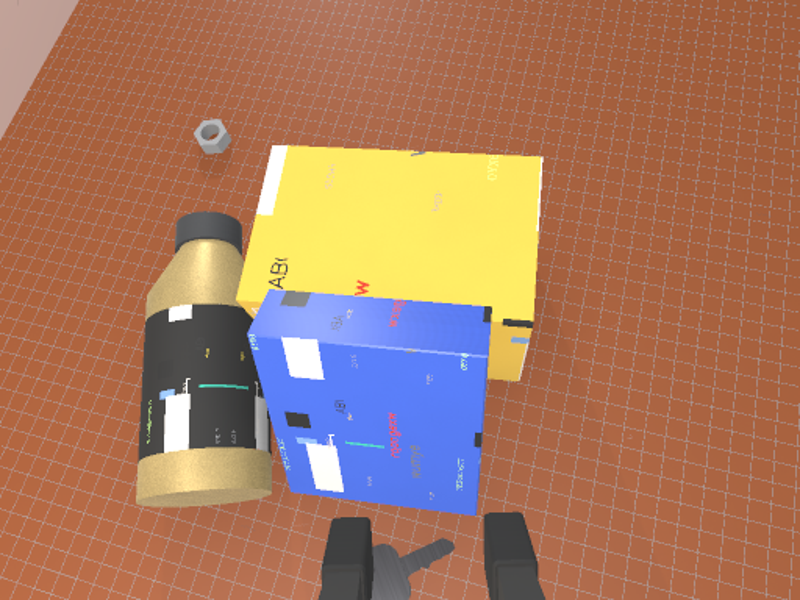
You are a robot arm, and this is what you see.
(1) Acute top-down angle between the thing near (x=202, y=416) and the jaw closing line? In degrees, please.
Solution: 86
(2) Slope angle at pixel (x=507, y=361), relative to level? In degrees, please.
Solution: 90
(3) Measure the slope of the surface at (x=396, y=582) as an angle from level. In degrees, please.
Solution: 0
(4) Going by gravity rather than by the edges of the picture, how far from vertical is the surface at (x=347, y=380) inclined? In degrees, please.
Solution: 27
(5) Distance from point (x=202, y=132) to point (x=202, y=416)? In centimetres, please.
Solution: 17.4
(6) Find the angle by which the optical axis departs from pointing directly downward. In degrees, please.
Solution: 23
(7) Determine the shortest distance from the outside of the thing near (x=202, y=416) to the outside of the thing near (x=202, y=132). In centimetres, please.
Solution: 6.1
